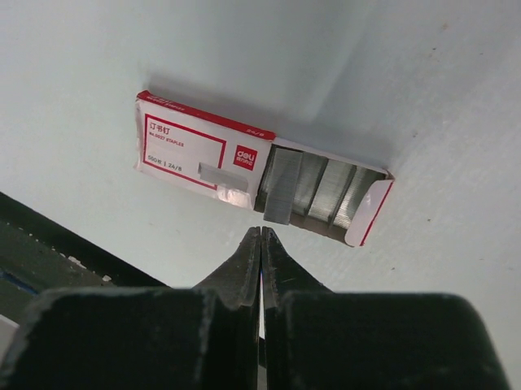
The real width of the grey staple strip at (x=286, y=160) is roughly 1.3 centimeters.
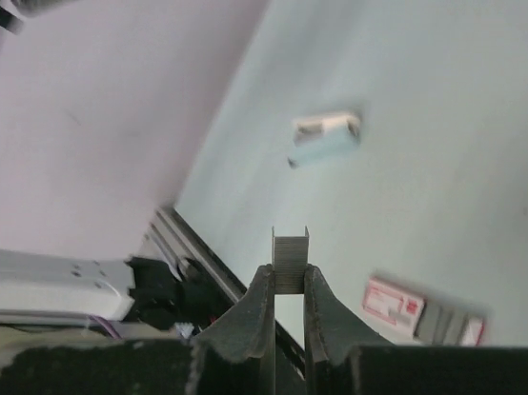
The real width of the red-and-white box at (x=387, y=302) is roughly 3.5 centimeters.
